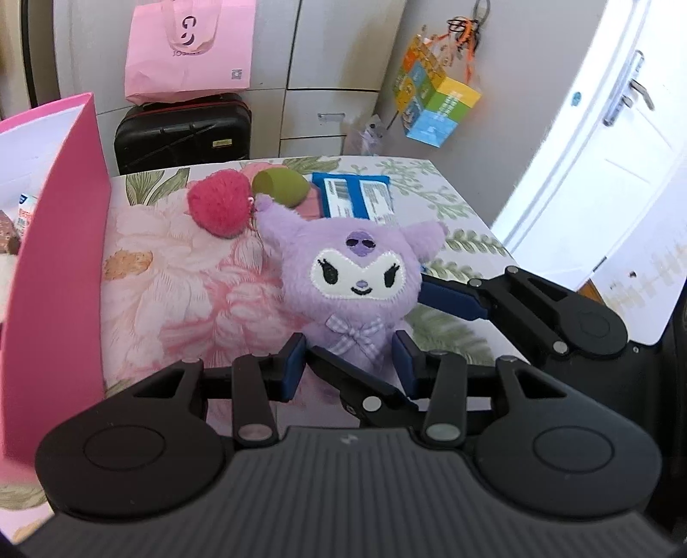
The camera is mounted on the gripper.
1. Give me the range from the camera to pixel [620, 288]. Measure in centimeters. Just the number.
108.6
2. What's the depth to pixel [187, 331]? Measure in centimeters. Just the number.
19.7
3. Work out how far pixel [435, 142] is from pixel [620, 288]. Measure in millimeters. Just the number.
1188
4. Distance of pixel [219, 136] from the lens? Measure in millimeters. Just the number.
667
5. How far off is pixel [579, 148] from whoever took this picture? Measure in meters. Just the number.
0.545
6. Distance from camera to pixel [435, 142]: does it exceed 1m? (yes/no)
no
